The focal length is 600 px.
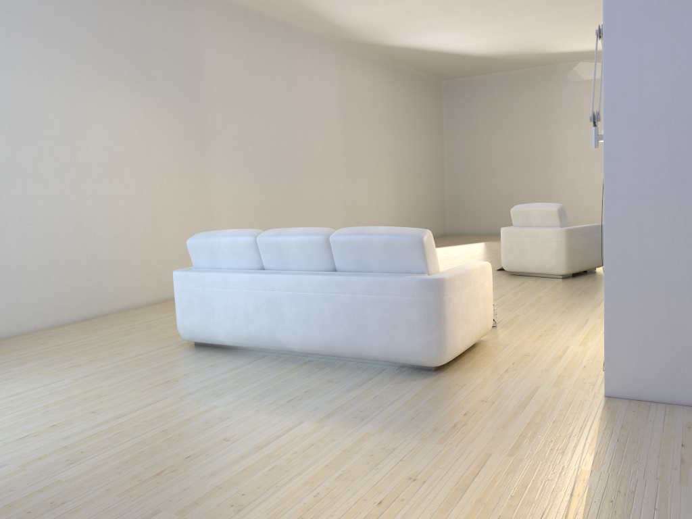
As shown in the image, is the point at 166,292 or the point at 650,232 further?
the point at 166,292

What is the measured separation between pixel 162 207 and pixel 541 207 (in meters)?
4.25

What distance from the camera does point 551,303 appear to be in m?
5.38

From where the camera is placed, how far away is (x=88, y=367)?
3.99 meters

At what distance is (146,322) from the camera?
5436mm

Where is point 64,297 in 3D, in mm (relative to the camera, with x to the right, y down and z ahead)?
(-2603, 353, 5542)

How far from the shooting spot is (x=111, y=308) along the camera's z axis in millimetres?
5991

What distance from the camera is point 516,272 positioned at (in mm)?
7219

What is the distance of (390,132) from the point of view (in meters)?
11.5

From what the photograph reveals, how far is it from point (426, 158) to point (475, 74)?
220 centimetres

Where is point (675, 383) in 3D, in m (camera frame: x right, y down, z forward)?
(1.55, 0.58, 2.81)

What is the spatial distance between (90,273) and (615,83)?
4870 millimetres

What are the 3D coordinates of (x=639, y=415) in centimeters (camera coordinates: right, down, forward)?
(133, 71, 272)

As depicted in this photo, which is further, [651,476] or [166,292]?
[166,292]

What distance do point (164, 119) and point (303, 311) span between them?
3.75m

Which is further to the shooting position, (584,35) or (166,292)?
(584,35)

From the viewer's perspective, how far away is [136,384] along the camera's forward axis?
11.7 ft

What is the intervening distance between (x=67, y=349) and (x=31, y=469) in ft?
7.41

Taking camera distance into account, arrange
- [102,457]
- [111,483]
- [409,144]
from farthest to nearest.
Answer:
[409,144]
[102,457]
[111,483]

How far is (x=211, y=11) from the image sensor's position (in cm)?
721

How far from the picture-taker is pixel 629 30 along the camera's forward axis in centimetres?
274

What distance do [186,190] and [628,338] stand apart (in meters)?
5.23

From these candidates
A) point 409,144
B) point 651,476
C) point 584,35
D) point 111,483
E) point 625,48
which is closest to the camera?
point 651,476
